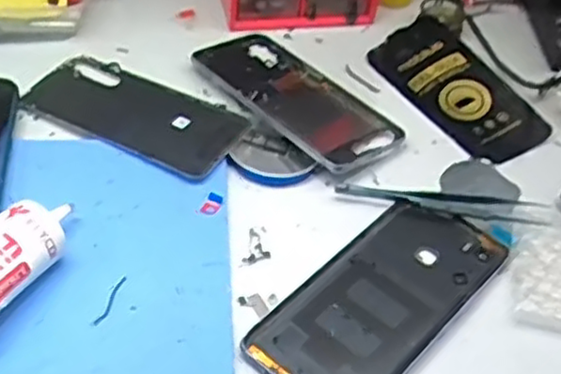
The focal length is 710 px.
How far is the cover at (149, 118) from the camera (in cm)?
49.6
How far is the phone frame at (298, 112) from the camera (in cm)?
51.9
